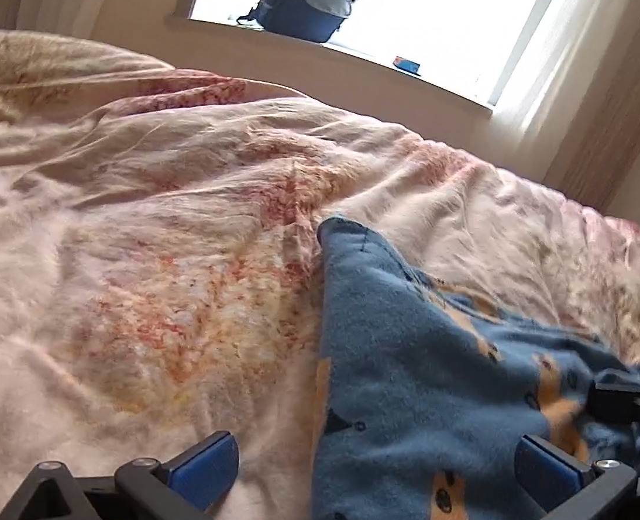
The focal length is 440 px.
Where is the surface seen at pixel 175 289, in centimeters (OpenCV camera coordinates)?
(-6.8, 1.2, 19.6)

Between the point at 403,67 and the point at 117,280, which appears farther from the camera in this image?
the point at 403,67

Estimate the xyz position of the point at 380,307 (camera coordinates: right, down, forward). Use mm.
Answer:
(24, 19, 170)

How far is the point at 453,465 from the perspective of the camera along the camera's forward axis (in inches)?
5.15

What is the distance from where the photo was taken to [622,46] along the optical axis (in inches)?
48.24

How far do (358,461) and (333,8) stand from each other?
5.667 feet

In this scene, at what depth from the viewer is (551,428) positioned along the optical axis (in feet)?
0.504

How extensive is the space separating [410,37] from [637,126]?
116.2 cm

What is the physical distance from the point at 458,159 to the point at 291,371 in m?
0.388

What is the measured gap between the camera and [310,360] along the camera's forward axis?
0.185 metres

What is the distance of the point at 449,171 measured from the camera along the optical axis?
1.480ft

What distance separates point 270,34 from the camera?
146.0 cm

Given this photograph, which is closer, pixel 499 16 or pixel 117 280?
pixel 117 280

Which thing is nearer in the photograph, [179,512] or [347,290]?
[179,512]

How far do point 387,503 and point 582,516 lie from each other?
68 mm

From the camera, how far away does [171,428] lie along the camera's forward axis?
13.9 centimetres

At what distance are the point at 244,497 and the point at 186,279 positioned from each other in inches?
4.36

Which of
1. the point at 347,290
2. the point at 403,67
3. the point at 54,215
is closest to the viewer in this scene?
the point at 347,290

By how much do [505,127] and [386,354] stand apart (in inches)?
64.86

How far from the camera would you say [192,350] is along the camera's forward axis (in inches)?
6.71

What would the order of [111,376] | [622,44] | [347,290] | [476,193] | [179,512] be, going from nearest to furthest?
[179,512], [111,376], [347,290], [476,193], [622,44]

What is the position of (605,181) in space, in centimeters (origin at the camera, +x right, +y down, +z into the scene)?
(115.1, -37.3, 149.8)

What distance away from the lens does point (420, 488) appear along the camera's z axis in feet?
0.399
